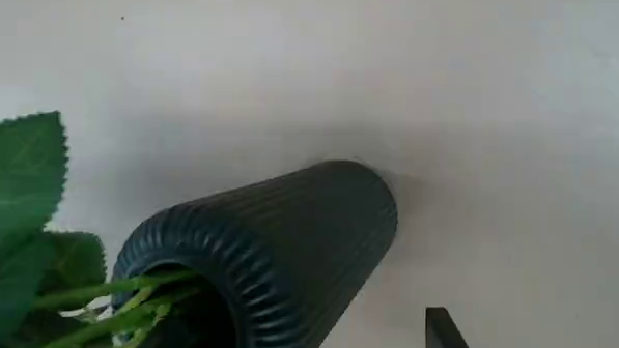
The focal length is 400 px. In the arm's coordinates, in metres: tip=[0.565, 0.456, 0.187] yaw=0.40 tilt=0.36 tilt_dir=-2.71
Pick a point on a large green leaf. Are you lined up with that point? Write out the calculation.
Large green leaf: at (33, 148)
Going straight down, the gripper lands at: (402, 212)
Error right in the image ~ -0.060 m
Error up in the image ~ 0.066 m
Image right, in the arm's axes = (cos(yaw), sin(yaw)) = (cos(0.40), sin(0.40)) = (0.921, 0.389)
Image up, in the arm's axes = (-sin(yaw), cos(yaw)) = (-0.389, 0.921)
Move = error right * image right + error up * image up = -0.060 * (0.921, 0.389) + 0.066 * (-0.389, 0.921) = (-0.081, 0.037) m
Target = tip + move = (0.565, 0.456) + (-0.081, 0.037) = (0.484, 0.493) m
Length of the move = sqrt((-0.081)**2 + 0.037**2) = 0.089 m
Lined up (within 0.02 m)? 0.089 >= 0.02, so no
